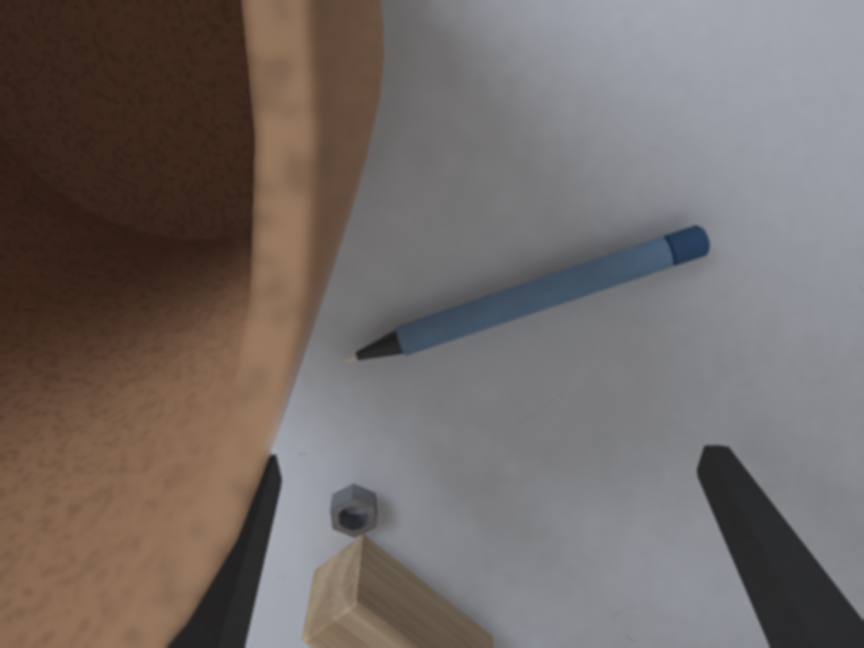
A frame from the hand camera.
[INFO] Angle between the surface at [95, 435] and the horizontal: 89°
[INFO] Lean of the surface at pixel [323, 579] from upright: 0°
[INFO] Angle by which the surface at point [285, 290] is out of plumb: 90°
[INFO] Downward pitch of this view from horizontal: 66°
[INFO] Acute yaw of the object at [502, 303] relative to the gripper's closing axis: 18°
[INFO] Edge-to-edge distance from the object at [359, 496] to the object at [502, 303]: 1.7 inches
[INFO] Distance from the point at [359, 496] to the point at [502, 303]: 2.8 inches
